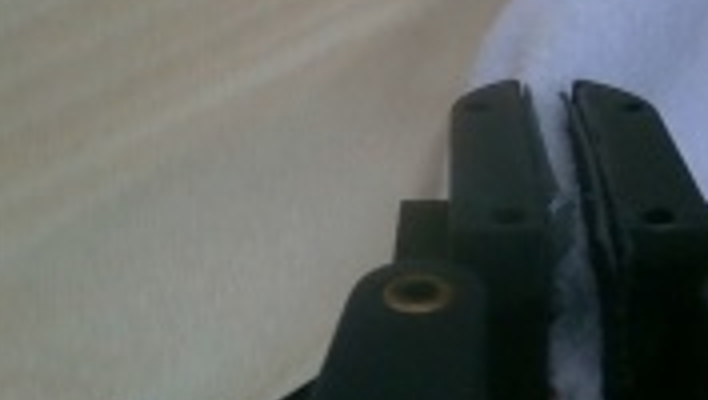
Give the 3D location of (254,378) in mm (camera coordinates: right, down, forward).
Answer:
(-13, 24, 123)

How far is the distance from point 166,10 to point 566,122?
69 millimetres

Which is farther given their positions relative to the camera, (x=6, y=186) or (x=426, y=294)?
(x=6, y=186)

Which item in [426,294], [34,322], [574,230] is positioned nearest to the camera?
[426,294]

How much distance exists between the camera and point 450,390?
0.062m

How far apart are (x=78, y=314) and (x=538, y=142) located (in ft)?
0.219

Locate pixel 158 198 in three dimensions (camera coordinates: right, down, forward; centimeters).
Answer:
(-2.8, -0.1, 13.0)

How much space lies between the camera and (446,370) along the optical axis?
64 mm

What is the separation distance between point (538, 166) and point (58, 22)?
85 millimetres

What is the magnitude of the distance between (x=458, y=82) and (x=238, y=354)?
0.057m

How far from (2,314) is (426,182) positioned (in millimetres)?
61

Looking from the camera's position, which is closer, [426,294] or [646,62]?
[426,294]

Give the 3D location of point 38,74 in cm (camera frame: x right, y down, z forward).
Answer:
(-4.6, -1.9, 13.4)

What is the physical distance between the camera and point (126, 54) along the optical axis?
13.7 cm

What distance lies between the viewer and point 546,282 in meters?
0.079

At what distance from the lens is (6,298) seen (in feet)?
0.399

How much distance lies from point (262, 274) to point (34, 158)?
0.036m

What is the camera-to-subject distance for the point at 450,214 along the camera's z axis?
0.080m

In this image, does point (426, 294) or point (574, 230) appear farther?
point (574, 230)

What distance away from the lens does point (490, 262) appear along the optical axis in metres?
0.079

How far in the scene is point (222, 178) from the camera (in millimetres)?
133

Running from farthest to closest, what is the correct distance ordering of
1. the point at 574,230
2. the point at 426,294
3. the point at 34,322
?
1. the point at 34,322
2. the point at 574,230
3. the point at 426,294

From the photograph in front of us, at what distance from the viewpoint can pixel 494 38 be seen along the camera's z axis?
0.141m
